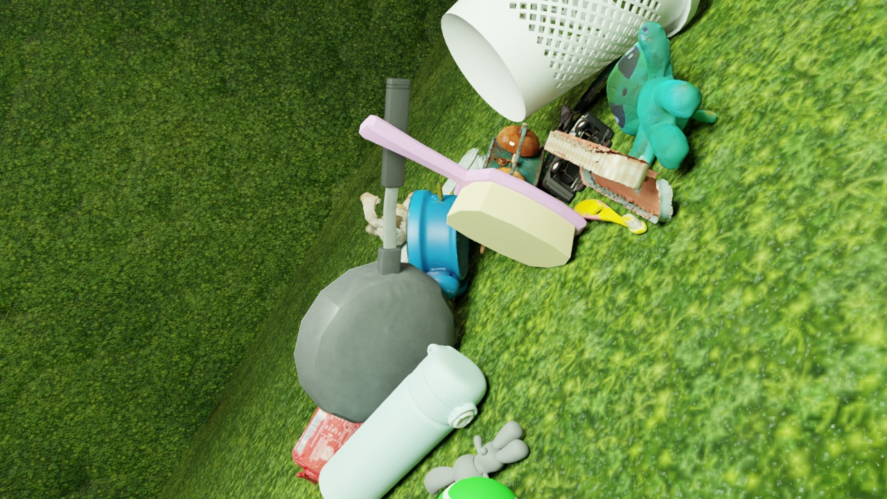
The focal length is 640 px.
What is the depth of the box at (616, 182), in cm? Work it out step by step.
Edge pixels: (548, 136), (672, 206)
Physical size across the view: about 12.5 cm
Size in pixels = sqrt((672 - 548)^2 + (206 - 136)^2) = 142 px
Distance from the camera = focal length * physical size / size in pixels = 640 * 12.5 / 142 = 56.3 cm
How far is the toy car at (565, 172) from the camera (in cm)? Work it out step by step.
Edge pixels: (591, 113), (561, 200)
Physical size across the view: about 9.7 cm
Size in pixels = sqrt((591 - 561)^2 + (200 - 113)^2) = 92 px
Distance from the camera = focal length * physical size / size in pixels = 640 * 9.7 / 92 = 67.5 cm
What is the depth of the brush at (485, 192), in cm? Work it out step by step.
Edge pixels: (358, 131), (574, 240)
Physical size across the view: about 22.1 cm
Size in pixels = sqrt((574 - 358)^2 + (240 - 131)^2) = 242 px
Distance from the camera = focal length * physical size / size in pixels = 640 * 22.1 / 242 = 58.4 cm
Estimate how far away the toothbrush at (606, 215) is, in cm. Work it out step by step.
Edge pixels: (575, 205), (647, 226)
Physical size across the view: about 6.7 cm
Size in pixels = sqrt((647 - 575)^2 + (226 - 205)^2) = 75 px
Distance from the camera = focal length * physical size / size in pixels = 640 * 6.7 / 75 = 57.2 cm
